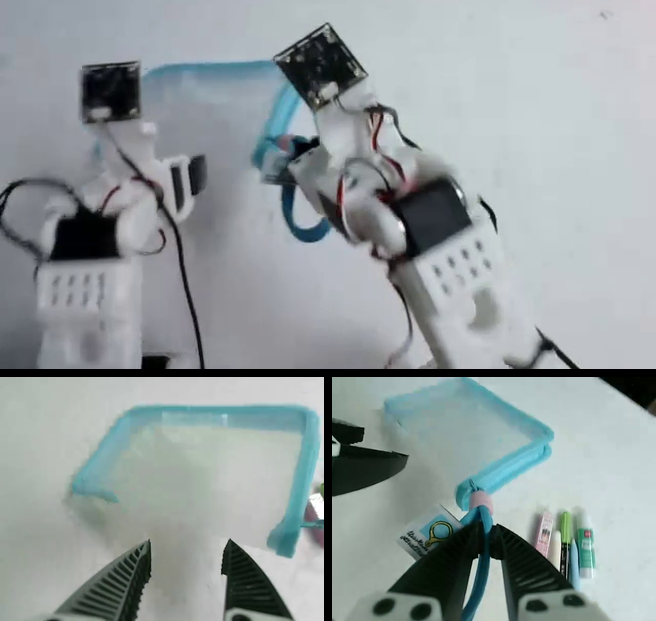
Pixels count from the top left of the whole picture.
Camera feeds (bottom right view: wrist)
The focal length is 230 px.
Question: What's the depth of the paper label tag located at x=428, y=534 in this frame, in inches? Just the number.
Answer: 5.1

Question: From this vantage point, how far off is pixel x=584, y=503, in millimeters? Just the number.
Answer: 325

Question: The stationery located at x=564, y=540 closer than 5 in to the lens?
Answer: no

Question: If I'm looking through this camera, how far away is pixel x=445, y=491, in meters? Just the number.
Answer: 0.304

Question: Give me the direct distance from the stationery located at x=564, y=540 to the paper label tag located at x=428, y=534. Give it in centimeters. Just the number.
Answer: 21.3

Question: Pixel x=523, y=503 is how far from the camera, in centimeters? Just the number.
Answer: 31.4

